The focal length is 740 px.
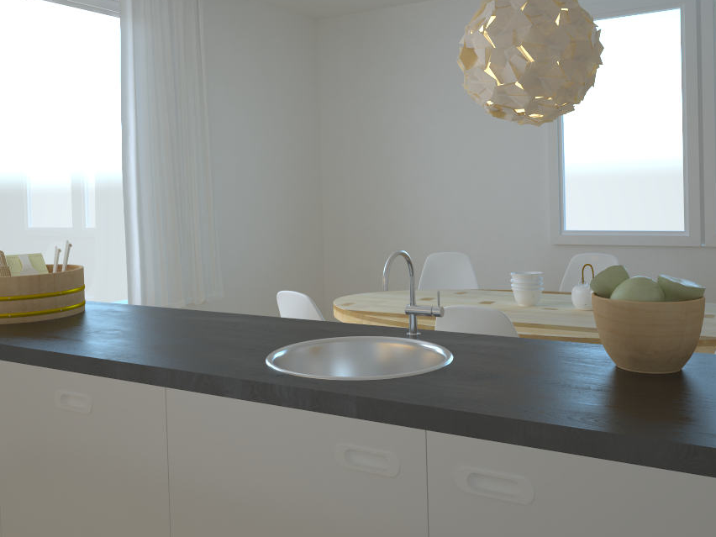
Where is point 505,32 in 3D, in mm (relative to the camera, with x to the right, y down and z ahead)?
(630, -1006, 3118)

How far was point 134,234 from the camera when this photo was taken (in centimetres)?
428

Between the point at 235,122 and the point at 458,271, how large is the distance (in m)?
1.86

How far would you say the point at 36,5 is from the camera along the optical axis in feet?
12.5

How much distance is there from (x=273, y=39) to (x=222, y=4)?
0.59 m

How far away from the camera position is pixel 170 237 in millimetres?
4463

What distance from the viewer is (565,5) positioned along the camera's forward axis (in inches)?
124

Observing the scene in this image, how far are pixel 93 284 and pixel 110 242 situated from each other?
266 mm

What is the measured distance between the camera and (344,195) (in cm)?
597

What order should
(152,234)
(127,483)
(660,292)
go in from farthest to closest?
(152,234), (127,483), (660,292)

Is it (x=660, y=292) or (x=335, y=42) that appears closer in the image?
(x=660, y=292)

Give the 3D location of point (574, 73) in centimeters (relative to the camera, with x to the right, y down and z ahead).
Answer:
(93, -83, 315)

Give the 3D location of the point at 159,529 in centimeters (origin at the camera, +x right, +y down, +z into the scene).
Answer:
(-42, 55, 163)

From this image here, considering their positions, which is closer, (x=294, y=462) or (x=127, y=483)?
(x=294, y=462)

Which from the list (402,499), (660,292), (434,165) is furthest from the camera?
(434,165)

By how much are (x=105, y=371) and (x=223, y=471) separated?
375mm

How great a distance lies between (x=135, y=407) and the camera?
1.63 m

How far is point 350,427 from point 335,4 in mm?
4675

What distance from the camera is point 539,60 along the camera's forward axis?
307cm

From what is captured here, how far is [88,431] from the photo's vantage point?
5.63ft

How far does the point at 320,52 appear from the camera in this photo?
5.94m

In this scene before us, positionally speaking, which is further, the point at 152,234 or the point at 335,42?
the point at 335,42

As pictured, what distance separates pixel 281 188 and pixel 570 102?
2792 mm
